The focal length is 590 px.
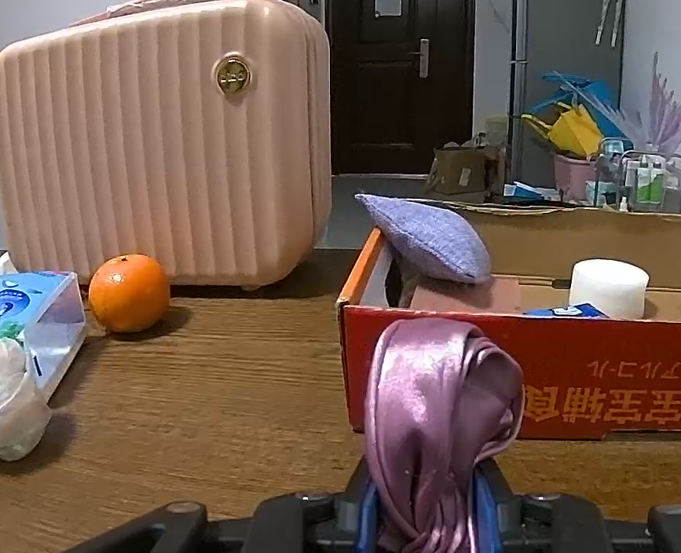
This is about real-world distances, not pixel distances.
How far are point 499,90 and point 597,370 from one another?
14.997 ft

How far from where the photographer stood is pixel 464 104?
4516 millimetres

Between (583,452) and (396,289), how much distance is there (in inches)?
6.52

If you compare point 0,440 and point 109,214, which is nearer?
point 0,440

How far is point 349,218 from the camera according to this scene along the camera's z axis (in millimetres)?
3632

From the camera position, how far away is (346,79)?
4614 millimetres

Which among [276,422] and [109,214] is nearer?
[276,422]

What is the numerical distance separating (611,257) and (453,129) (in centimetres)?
437.2

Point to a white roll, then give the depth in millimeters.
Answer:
(611, 286), 395 millimeters

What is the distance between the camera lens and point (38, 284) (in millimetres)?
366

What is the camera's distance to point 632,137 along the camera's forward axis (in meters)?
2.048

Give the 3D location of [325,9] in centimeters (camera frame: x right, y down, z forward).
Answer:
(-18.0, -217.2, 444.4)

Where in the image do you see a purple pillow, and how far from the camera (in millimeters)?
(424, 239), 359 millimeters

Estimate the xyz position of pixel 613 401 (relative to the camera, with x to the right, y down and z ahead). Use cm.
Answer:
(13.2, 6.0, 26.0)

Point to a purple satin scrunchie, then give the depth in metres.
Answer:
(441, 420), 0.123 metres

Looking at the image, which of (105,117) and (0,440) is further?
(105,117)

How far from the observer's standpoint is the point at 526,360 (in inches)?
10.27

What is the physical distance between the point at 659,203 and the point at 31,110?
5.910ft

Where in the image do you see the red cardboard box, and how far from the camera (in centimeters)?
[629, 386], 25.5 centimeters

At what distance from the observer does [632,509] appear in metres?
0.221

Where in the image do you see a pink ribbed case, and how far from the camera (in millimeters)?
(157, 137), 437 millimeters

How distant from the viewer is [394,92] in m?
4.583
